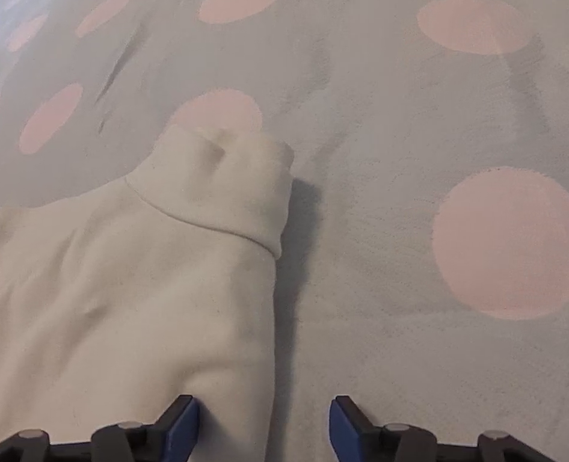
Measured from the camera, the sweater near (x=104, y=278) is 19 centimeters away.
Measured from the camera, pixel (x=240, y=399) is 14 centimeters away.
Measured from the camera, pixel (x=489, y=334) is 16 centimeters away.
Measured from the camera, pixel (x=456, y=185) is 19 centimeters away.
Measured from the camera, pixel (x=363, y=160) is 21 centimeters away.
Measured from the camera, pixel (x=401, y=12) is 26 centimeters away.
